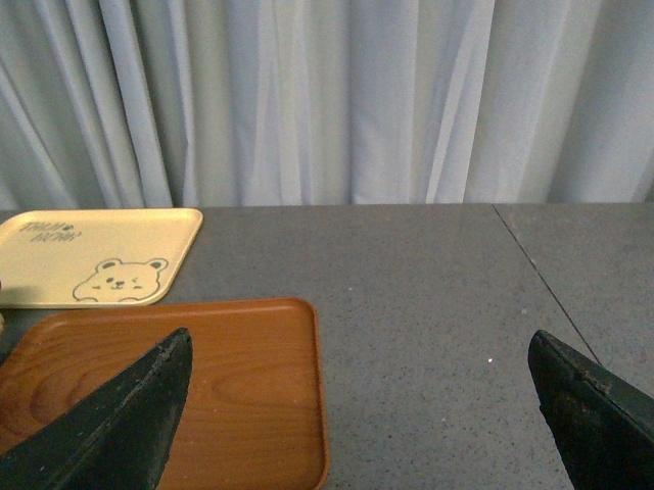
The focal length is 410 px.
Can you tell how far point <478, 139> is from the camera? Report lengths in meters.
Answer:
From the lens, point <478, 139> is about 0.616m away.
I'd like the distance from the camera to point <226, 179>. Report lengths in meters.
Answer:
The distance between the lens and point <226, 179> is 0.678m.
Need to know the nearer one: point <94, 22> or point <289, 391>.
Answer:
Of point <94, 22> and point <289, 391>, the shallower in depth is point <289, 391>.
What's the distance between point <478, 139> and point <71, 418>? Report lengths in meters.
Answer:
Straight-line distance, point <478, 139> to point <71, 418>: 0.643m.
